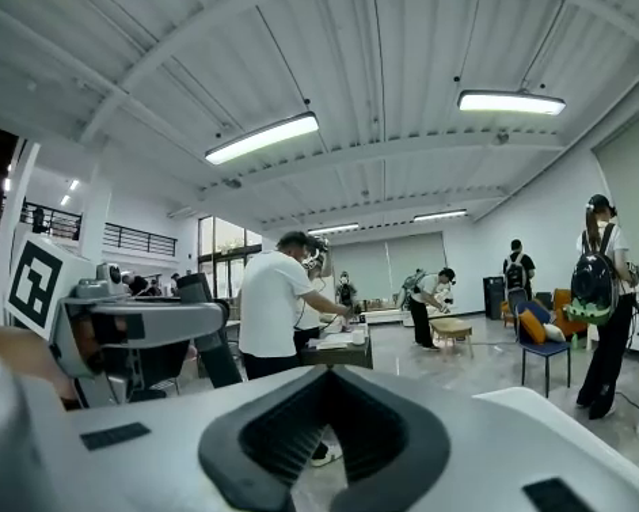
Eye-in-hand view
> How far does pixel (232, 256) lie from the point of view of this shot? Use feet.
17 ft
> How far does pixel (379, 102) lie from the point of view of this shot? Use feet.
5 ft
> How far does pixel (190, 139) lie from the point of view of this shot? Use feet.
6 ft
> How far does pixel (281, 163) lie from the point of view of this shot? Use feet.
8 ft
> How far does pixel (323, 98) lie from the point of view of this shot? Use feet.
5 ft
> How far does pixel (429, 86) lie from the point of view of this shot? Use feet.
5 ft
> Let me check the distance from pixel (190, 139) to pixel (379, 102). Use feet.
6 ft
